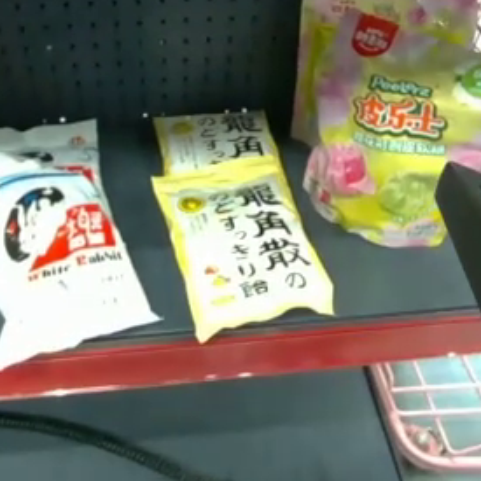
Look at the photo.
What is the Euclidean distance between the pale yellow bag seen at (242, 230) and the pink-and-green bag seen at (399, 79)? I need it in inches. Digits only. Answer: 7.2
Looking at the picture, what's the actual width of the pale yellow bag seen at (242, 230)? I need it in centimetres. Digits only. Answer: 11.7
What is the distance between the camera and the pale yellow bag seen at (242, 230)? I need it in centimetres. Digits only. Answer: 52.1
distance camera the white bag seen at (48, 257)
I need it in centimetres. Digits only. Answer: 47.7
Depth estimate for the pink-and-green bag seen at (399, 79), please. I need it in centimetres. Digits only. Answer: 47.1
